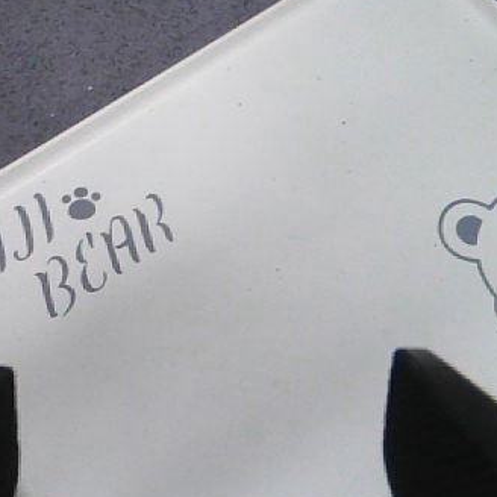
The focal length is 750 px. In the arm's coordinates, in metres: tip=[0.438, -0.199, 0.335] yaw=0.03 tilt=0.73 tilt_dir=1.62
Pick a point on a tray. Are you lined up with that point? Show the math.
Tray: pixel (375, 173)
Going straight down, the gripper lands at: (193, 462)
Error right in the picture ≈ 0.100 m
Error up in the picture ≈ 0.152 m
Picture right, in the arm's axes = (cos(yaw), sin(yaw)) = (cos(0.03), sin(0.03)) = (1.000, 0.030)
Picture up, in the arm's axes = (-sin(yaw), cos(yaw)) = (-0.030, 1.000)
Move = error right · picture right + error up · picture up = 0.100 · (1.000, 0.030) + 0.152 · (-0.030, 1.000) = (0.095, 0.155) m
Target = tip + move = (0.438, -0.199) + (0.095, 0.155) = (0.533, -0.044) m
Length of the move = √(0.095² + 0.155²) = 0.182 m
Lined up (within 0.02 m)? 0.182 ≥ 0.02, so no
